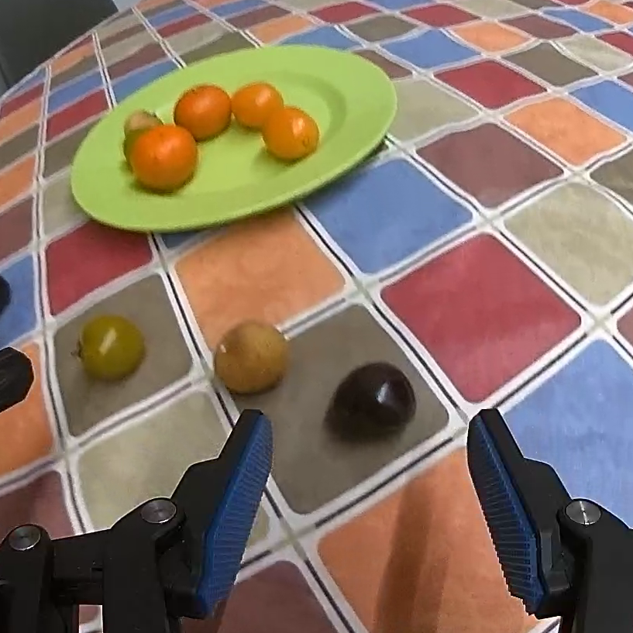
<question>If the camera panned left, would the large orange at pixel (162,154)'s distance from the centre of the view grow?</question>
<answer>No.</answer>
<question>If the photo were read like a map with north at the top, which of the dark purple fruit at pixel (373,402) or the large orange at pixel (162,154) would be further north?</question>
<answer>The large orange.</answer>
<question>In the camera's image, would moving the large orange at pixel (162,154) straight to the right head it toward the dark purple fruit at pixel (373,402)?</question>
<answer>Yes.</answer>
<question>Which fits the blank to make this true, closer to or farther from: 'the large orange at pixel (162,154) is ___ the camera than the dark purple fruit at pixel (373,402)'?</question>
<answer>Farther from.</answer>
